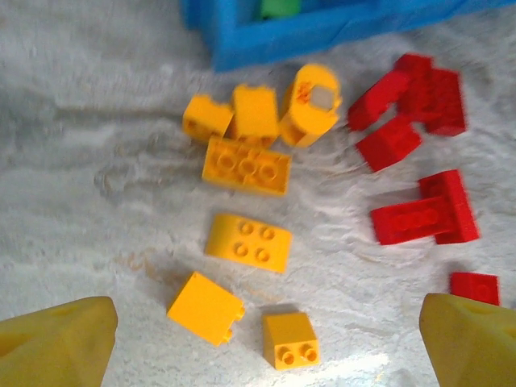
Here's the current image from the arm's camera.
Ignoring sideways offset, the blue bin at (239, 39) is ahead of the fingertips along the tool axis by 17 cm.
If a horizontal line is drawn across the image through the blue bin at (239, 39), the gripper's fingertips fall below it.
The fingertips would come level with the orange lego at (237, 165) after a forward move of 16 cm.
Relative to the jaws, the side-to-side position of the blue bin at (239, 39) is 2 cm to the left.
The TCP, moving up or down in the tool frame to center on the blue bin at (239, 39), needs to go 7 cm up.
